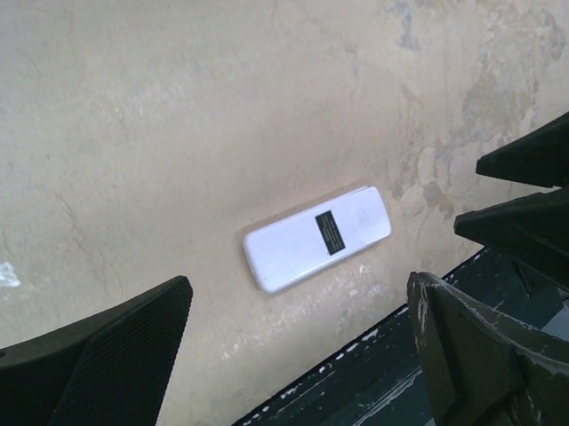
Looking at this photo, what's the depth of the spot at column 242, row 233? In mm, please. 327 mm or so.
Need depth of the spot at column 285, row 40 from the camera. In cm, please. 35.6 cm, roughly.
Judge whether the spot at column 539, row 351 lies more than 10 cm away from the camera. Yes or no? No.
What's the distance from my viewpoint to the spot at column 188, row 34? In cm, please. 32.7 cm or so.
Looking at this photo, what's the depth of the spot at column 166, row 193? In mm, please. Its depth is about 311 mm.
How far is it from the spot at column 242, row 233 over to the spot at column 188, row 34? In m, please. That's roughly 0.173 m.
